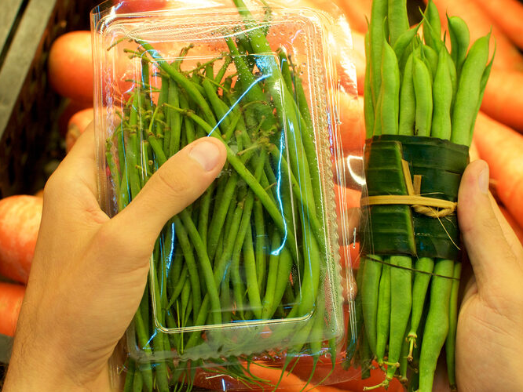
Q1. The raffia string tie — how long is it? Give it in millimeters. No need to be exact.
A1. Estimated 52 millimetres.

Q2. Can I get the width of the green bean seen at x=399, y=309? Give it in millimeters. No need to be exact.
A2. It's about 10 millimetres across.

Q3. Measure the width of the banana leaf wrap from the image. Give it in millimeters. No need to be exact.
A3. The banana leaf wrap: about 66 millimetres.

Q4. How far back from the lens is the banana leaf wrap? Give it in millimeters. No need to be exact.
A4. It's about 395 millimetres away.

